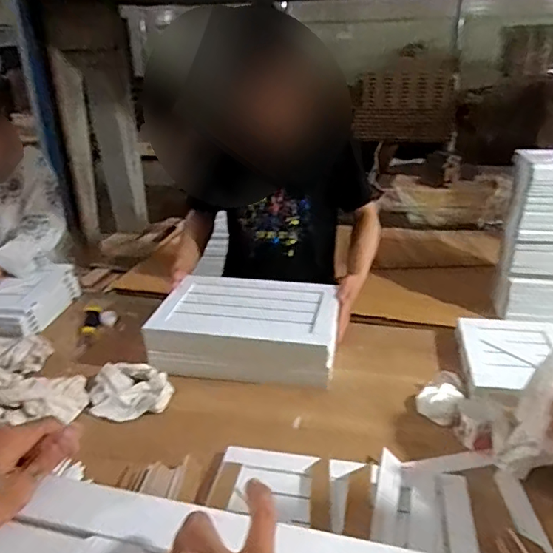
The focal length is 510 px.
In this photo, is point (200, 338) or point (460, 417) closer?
point (460, 417)

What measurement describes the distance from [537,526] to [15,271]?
4.969ft

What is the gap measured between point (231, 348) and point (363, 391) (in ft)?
1.011

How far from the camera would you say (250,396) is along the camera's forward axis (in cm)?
110.0

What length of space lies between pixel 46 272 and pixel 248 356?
2.482 feet

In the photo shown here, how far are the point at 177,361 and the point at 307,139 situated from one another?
0.675 m

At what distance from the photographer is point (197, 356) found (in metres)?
1.156

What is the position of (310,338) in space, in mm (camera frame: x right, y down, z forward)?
(74, 135, 1114)

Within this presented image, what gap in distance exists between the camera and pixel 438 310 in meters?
2.447

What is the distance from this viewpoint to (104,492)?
0.400 meters

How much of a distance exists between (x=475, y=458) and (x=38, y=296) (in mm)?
1175

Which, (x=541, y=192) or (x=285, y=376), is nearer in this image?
(x=285, y=376)

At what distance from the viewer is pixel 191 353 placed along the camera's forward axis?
1153 millimetres

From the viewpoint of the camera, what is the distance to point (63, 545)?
14.10 inches

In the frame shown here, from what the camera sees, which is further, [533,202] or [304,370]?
[533,202]

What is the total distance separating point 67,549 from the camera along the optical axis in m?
0.355

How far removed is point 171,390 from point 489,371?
28.08 inches

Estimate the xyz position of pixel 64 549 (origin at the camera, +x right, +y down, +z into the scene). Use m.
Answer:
(-0.148, 0.191, 0.355)

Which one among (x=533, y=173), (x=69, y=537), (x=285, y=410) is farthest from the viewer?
(x=533, y=173)

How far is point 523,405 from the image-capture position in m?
0.869

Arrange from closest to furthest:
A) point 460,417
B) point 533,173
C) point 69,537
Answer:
1. point 69,537
2. point 460,417
3. point 533,173

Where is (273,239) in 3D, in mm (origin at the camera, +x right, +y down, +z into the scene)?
(-9, -102, 1411)

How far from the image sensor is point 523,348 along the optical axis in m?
1.185
